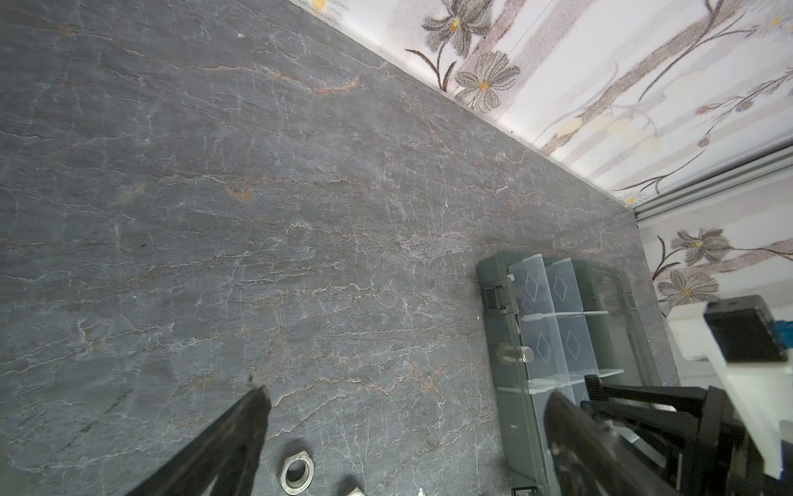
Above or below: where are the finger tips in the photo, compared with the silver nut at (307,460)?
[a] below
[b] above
b
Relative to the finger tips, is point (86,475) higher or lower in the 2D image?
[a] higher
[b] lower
b
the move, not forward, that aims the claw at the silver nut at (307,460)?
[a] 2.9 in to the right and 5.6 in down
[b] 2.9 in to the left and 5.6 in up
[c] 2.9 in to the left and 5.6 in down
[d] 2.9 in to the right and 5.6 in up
c
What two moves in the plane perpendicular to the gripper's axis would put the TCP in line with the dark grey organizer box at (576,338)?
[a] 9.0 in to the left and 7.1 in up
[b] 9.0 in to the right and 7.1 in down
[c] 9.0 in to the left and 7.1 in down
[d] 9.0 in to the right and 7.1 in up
b
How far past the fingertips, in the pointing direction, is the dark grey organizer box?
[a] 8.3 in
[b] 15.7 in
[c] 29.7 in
a
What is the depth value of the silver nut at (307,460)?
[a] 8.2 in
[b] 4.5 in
a
